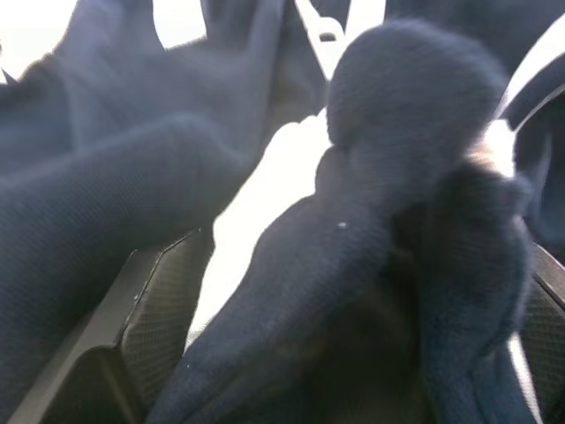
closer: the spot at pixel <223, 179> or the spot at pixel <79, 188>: spot at pixel <79, 188>
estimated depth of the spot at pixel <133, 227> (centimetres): 7.4
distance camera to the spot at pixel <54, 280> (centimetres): 6.5
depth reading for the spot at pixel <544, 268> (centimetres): 6.6
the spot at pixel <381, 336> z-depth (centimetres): 6.9
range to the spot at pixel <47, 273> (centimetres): 6.4
